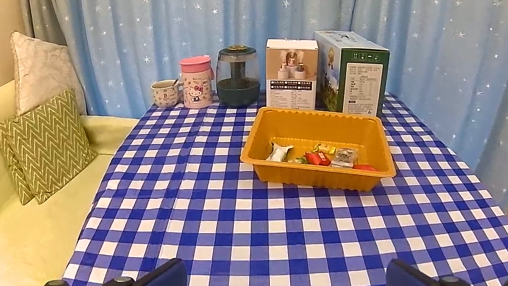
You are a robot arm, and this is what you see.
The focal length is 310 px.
Q: Would a negative result for the width of the pink-lidded cartoon cup seen at (196, 69) minus the width of the yellow plastic tray seen at (303, 130) indicate a calculation mistake?
A: no
Q: Splitting the image down the middle and listing items per half, on which half's list, left or right, does the small cup seen at (166, 93) appear?
A: left
